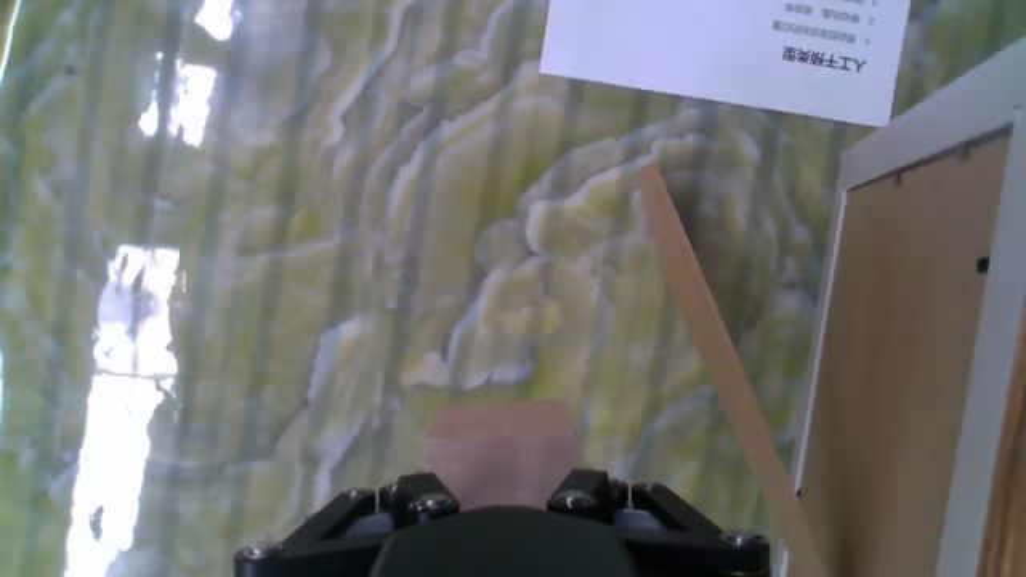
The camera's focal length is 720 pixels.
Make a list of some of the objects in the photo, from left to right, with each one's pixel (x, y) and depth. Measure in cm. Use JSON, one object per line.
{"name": "white paper sheet", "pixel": [831, 60], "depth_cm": 42.6}
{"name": "white picture frame", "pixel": [989, 98], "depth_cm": 22.7}

